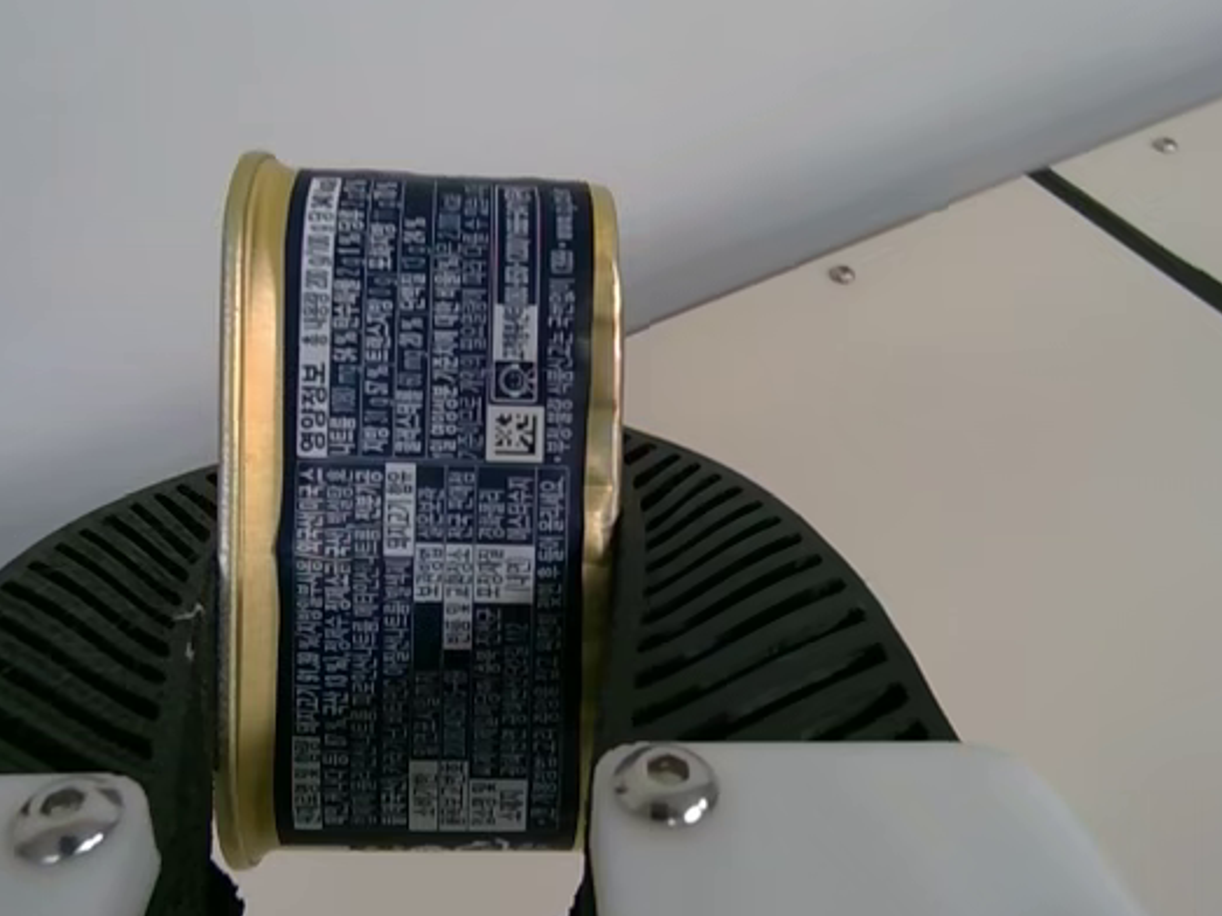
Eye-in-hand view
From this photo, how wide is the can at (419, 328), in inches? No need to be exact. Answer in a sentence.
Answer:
The can at (419, 328) is roughly 2 inches across.
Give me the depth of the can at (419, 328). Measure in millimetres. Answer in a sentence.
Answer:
The camera is separated from the can at (419, 328) by 105 millimetres.
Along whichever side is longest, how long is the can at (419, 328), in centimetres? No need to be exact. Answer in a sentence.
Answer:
The length of the can at (419, 328) is about 8 centimetres.
